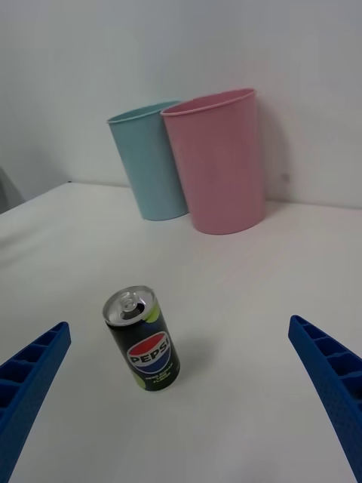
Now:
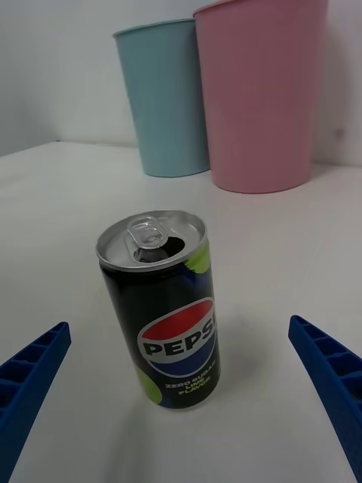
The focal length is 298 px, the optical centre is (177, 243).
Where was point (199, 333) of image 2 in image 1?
[158, 350]
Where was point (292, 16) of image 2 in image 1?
[227, 119]
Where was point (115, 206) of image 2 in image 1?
[118, 250]
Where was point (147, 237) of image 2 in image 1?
[127, 304]
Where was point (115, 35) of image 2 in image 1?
[108, 123]
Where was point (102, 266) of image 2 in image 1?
[106, 322]
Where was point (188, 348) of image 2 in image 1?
[152, 358]
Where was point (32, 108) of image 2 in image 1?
[44, 155]
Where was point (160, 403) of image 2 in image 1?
[145, 388]
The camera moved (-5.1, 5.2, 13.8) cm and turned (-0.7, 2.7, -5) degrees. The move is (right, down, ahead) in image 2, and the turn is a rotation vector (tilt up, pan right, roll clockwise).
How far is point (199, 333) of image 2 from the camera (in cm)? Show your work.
Same point in image 1: (158, 350)
Lens distortion: small
Without the rotation = (158, 350) rotated by (0.7, -2.7, 5) degrees = (135, 344)
Disparity in x = 135 − 199 = -64 px
Pixels from centre = 135 − 177 = -42 px
Depth = (focal length × move right − pixels from centre × move ahead) ÷ disparity = (298 × (-5.1) − (-42) × 13.8) ÷ (-64) = (-1519.8 − (-579.6)) ÷ (-64) = -940.2 ÷ (-64) = 14.7 cm
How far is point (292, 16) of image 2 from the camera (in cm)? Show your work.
Same point in image 1: (227, 119)
Lens distortion: too large to triangulate
Estimated depth ≈ 30.7 cm
